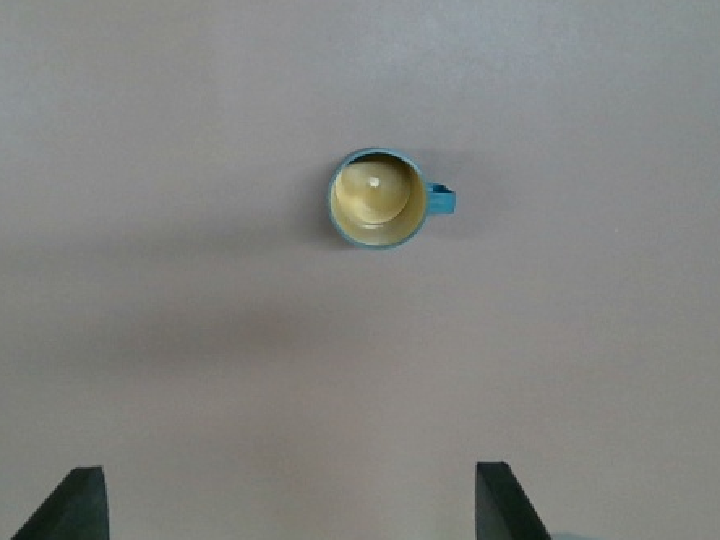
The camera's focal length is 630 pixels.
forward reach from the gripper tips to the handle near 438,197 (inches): 15.9
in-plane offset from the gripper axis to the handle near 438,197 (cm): 10.8 right and 5.8 up
